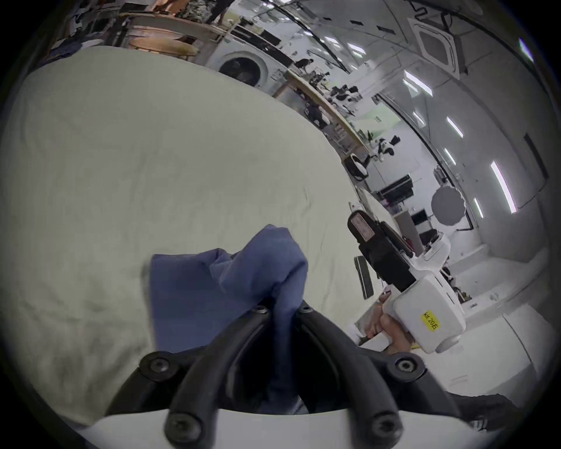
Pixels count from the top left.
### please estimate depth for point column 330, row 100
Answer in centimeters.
343.2

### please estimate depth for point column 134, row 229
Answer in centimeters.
17.4

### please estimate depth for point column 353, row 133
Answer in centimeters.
180.5

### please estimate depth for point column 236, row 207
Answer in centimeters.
31.5

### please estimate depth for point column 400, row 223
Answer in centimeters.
288.8

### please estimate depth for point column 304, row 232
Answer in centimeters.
43.1

